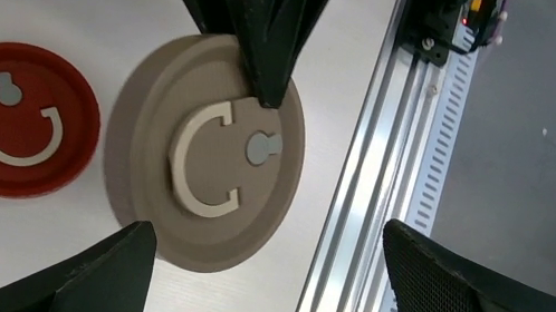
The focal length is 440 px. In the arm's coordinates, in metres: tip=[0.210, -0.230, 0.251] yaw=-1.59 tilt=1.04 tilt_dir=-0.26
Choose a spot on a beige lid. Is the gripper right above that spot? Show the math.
Beige lid: at (210, 163)
Going straight down, the gripper lands at: (213, 231)
Offset right in the picture ≈ -0.006 m
Offset up in the picture ≈ 0.032 m
Picture right, in the arm's axes = (cos(yaw), sin(yaw)) = (cos(-1.59), sin(-1.59)) = (-0.019, -1.000)
Picture up, in the arm's axes = (-sin(yaw), cos(yaw)) = (1.000, -0.019)
Move = offset right · picture right + offset up · picture up = -0.006 · (-0.019, -1.000) + 0.032 · (1.000, -0.019) = (0.032, 0.005) m
Goal = tip + move = (0.210, -0.230) + (0.032, 0.005) = (0.242, -0.225) m
Length of the move = √(0.032² + 0.005²) = 0.032 m
Lined up (within 0.02 m)? 0.032 ≥ 0.02, so no
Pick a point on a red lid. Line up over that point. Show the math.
Red lid: at (12, 116)
Going straight down, the gripper lands at: (213, 231)
Offset right in the picture ≈ -0.114 m
Offset up in the picture ≈ 0.084 m
Picture right, in the arm's axes = (cos(yaw), sin(yaw)) = (cos(-1.59), sin(-1.59)) = (-0.019, -1.000)
Picture up, in the arm's axes = (-sin(yaw), cos(yaw)) = (1.000, -0.019)
Move = offset right · picture right + offset up · picture up = -0.114 · (-0.019, -1.000) + 0.084 · (1.000, -0.019) = (0.086, 0.112) m
Goal = tip + move = (0.210, -0.230) + (0.086, 0.112) = (0.296, -0.118) m
Length of the move = √(0.086² + 0.112²) = 0.141 m
Already lined up (within 0.02 m)? 0.141 ≥ 0.02, so no
